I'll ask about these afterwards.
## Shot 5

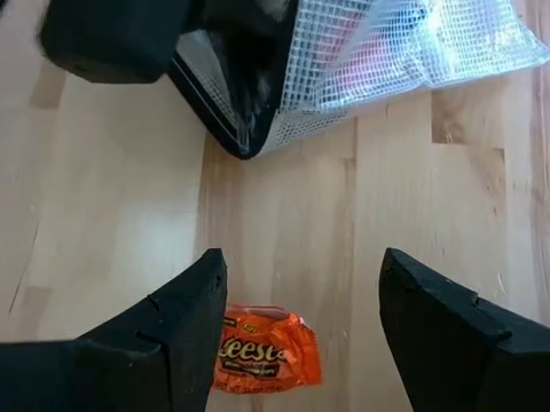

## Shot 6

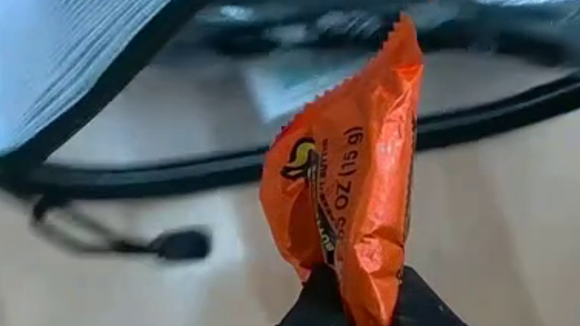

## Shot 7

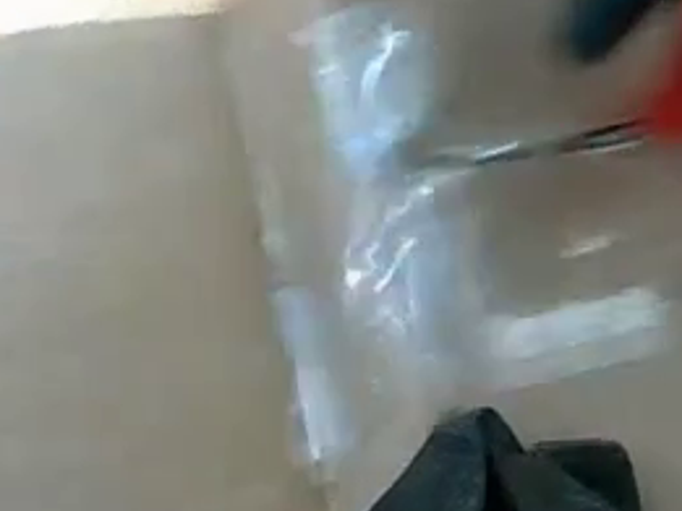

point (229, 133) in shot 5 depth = 21.7 cm
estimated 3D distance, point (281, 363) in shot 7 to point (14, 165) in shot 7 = 8.2 cm
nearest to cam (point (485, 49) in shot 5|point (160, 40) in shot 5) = Point (160, 40) in shot 5
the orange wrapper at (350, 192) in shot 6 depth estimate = 9.0 cm
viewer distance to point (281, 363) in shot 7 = 20.7 cm
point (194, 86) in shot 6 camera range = 19.5 cm
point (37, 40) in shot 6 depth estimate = 15.1 cm
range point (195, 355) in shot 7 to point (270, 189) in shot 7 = 4.6 cm
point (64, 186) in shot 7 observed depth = 21.6 cm
